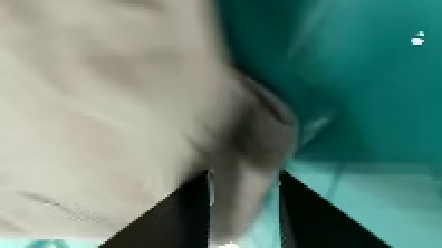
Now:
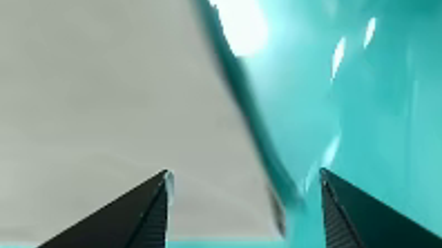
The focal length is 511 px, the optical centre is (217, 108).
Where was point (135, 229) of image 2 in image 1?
on the gripper
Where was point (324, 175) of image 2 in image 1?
on the gripper
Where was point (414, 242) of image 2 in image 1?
on the gripper
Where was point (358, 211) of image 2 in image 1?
on the gripper
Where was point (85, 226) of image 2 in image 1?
on the gripper
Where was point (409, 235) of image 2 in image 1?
on the gripper
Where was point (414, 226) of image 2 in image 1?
on the gripper
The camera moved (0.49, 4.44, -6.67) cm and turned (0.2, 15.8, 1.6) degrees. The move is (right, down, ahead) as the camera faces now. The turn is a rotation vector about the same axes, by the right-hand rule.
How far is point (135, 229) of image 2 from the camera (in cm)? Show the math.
Match in image 1: it moves with the camera, so can't triangulate
Depth by eye ~ 12.9 cm
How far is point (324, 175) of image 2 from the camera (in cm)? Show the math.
Match in image 1: it moves with the camera, so can't triangulate
Depth by eye ~ 16.0 cm
